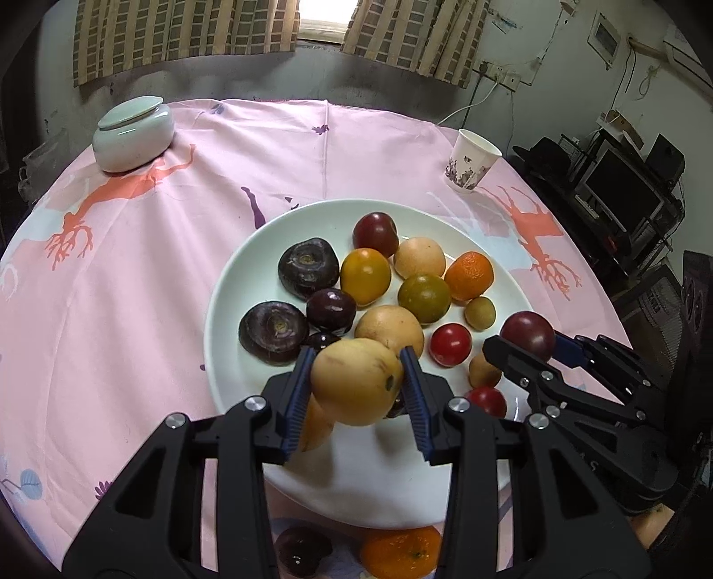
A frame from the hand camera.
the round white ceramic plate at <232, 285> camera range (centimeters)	16.7
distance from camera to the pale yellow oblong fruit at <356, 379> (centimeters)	9.0
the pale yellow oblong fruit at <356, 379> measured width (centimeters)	3.4
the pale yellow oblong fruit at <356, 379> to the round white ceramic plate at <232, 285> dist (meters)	0.117
